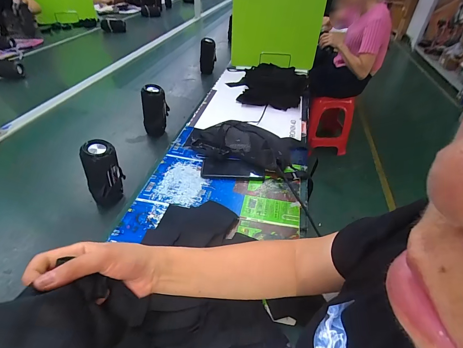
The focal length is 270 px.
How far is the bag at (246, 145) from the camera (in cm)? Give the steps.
Edges: (191, 133), (291, 154)
Actual size ≈ 29.5 cm
Apparent size = sqrt((291 - 191)^2 + (154 - 133)^2) = 102 px
Depth = focal length * actual size / apparent size = 270 * 29.5 / 102 = 78.1 cm
